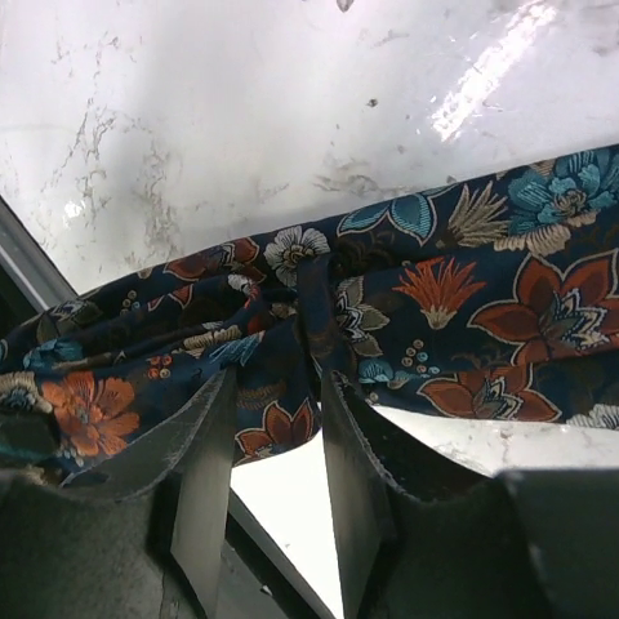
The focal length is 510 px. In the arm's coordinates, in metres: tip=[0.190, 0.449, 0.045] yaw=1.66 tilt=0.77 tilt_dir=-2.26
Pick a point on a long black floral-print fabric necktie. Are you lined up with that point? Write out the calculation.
Long black floral-print fabric necktie: at (528, 293)
Where the gripper would land if lowered straight down: (277, 381)
Gap right in the image ≈ 0.061 m
Gap up in the image ≈ 0.033 m
Image right, in the arm's axes = (cos(yaw), sin(yaw)) = (cos(1.66), sin(1.66)) = (-0.089, 0.996)
Image up, in the arm's axes = (-sin(yaw), cos(yaw)) = (-0.996, -0.089)
Move = gap right * image right + gap up * image up = 0.061 * (-0.089, 0.996) + 0.033 * (-0.996, -0.089) = (-0.038, 0.058) m
Target = tip + move = (0.190, 0.449) + (-0.038, 0.058) = (0.152, 0.507) m
Length of the move = sqrt((-0.038)^2 + 0.058^2) = 0.069 m
Lined up (within 0.02 m)? 0.069 >= 0.02, so no
